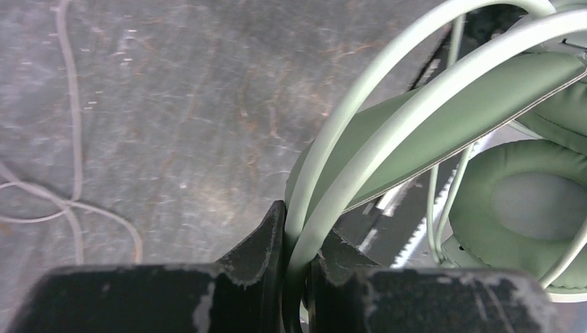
> Between pixel x=549, y=199 and pixel x=53, y=249, which is further from where the shot was taken?
Pixel x=53, y=249
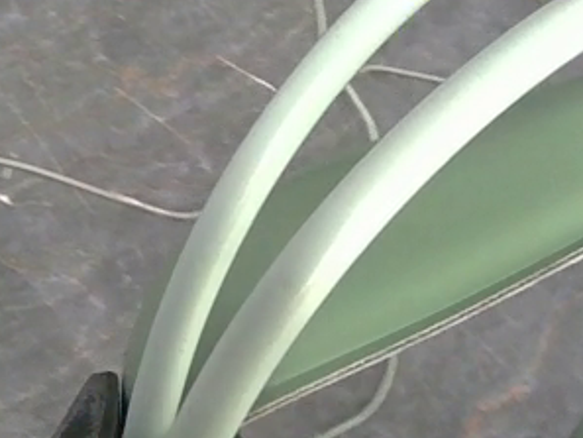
> Between pixel x=67, y=319 and pixel x=423, y=224, which is further from where the shot was taken?
Pixel x=67, y=319
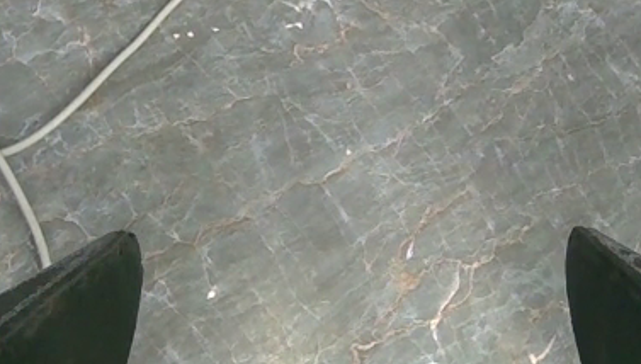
> Between pixel x=327, y=162 and pixel x=570, y=67, which is further from where the shot was taken?
Pixel x=570, y=67
